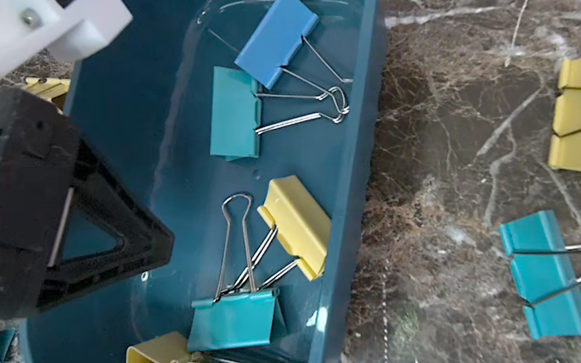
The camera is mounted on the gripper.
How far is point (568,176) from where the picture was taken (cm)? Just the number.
20

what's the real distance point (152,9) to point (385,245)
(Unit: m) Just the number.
0.19

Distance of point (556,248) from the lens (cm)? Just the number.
18

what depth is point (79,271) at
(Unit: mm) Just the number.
189

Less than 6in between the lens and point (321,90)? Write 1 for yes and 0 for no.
0

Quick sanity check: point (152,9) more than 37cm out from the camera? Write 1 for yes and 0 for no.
0

